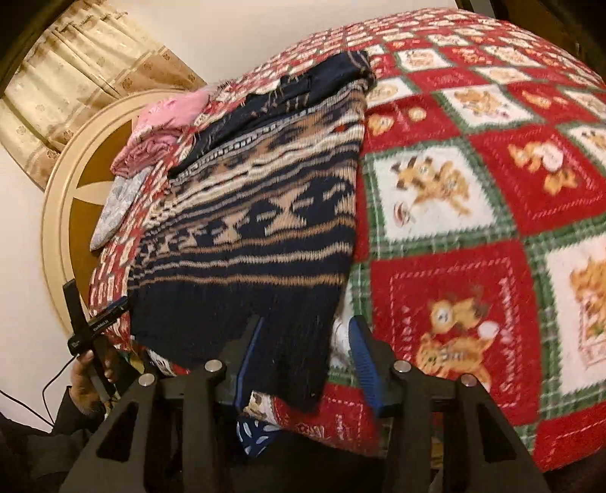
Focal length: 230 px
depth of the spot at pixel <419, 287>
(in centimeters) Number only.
11.6
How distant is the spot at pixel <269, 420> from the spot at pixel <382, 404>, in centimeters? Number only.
12.9
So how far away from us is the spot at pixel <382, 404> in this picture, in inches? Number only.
2.4
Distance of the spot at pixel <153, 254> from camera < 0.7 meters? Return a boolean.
true
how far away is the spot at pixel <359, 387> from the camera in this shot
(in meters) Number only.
0.115
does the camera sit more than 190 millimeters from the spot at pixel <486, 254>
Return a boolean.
false
